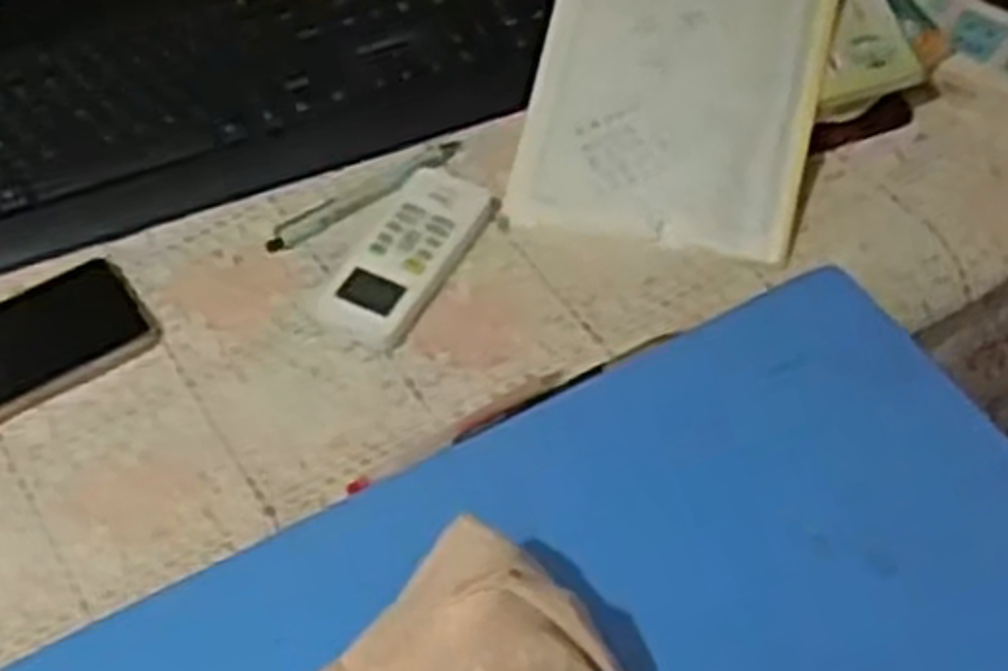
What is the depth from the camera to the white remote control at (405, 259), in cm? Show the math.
Edge pixels: (462, 177), (346, 333)
Actual size parallel to the image plane: about 11.8 cm
Size in pixels = sqrt((462 - 346)^2 + (333 - 177)^2) = 194 px
Focal length: about 1370 px
Depth = focal length * actual size / size in pixels = 1370 * 11.8 / 194 = 83.3 cm
